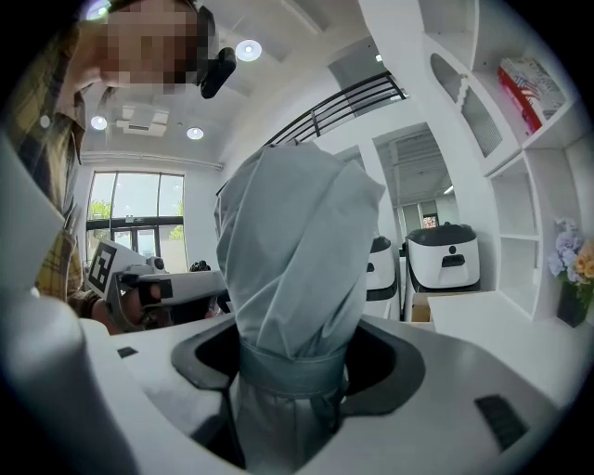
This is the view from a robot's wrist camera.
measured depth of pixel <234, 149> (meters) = 3.89
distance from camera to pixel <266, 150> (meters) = 0.07
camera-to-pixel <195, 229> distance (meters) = 4.17
